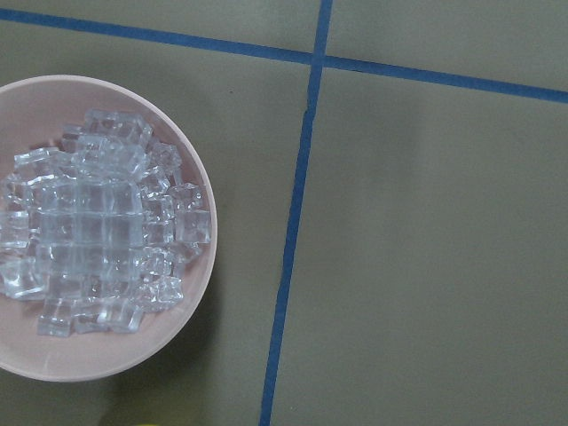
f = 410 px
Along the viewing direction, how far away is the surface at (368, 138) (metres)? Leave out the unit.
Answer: 0.365
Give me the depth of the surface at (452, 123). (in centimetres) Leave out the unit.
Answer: 36.5
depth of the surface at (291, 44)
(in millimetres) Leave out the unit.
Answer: 362
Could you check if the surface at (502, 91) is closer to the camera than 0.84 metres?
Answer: yes
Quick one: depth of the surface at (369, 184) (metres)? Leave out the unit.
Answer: 0.367
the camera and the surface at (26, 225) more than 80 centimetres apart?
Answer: no
